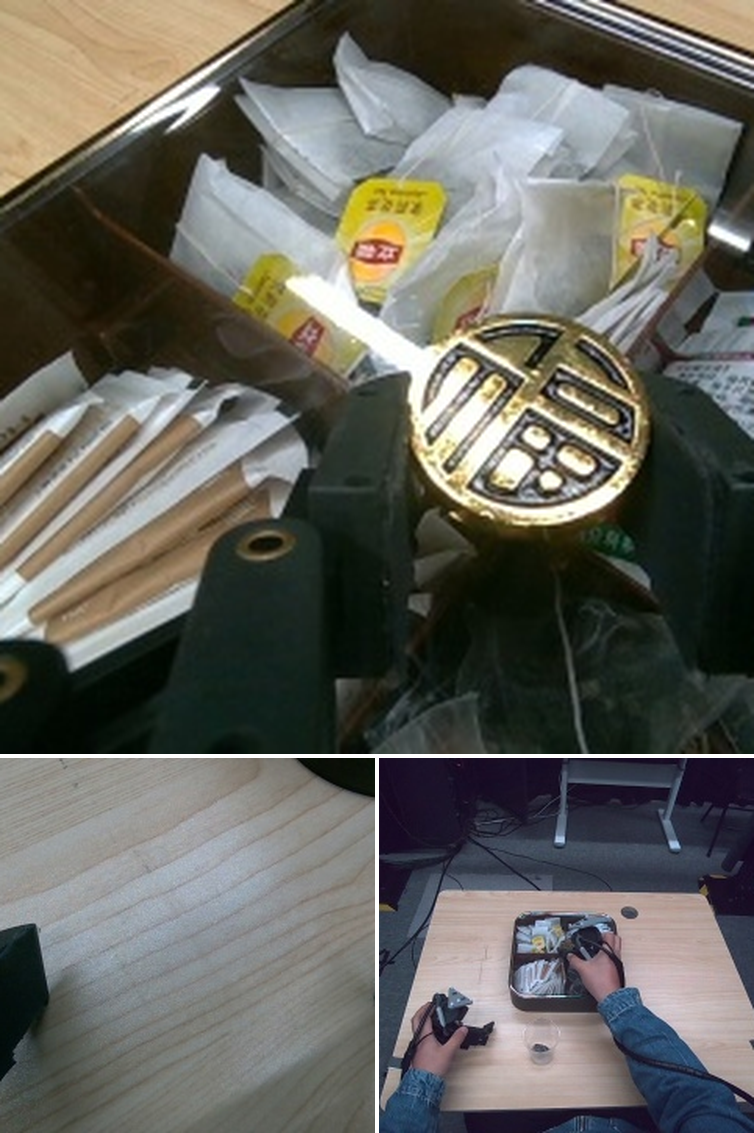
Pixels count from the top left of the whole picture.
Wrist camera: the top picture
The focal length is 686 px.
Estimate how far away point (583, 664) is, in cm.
10.1
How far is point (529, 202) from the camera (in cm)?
15.2
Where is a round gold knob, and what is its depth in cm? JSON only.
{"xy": [529, 413], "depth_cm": 9.0}
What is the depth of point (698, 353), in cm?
17.4
